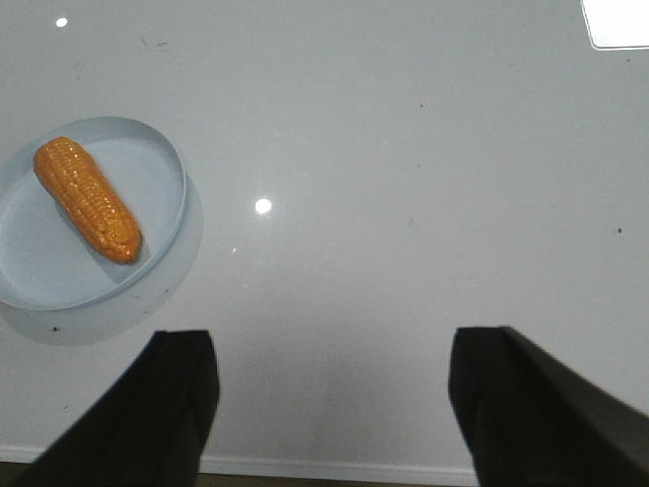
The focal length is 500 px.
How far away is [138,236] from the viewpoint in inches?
15.59

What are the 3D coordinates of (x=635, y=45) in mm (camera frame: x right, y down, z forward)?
(282, -167, 451)

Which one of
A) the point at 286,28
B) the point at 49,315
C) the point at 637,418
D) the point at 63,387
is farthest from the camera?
the point at 286,28

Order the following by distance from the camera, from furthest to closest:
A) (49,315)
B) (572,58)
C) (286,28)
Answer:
(286,28), (572,58), (49,315)

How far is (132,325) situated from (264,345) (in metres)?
0.10

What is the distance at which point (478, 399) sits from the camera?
0.303 feet

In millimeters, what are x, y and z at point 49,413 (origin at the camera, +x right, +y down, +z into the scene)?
(-193, 129, 357)

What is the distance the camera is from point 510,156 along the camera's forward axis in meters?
0.41

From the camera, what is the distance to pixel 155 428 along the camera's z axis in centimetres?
8.0

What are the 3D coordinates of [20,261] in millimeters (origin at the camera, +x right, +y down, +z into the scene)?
(-248, 24, 416)

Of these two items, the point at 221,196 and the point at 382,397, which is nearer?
the point at 382,397

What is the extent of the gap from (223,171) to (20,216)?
0.18 m

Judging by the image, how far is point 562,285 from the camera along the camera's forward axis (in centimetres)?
35.8

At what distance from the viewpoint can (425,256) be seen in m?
0.38

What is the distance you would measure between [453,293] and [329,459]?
0.14m

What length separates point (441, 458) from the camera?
1.040ft

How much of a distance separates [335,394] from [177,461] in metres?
0.27

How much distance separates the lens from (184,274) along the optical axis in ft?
1.30

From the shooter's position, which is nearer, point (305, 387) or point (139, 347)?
point (305, 387)

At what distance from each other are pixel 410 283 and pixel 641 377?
158 millimetres

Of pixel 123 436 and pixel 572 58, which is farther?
pixel 572 58

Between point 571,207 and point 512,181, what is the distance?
47 mm

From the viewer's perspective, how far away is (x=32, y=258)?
417mm
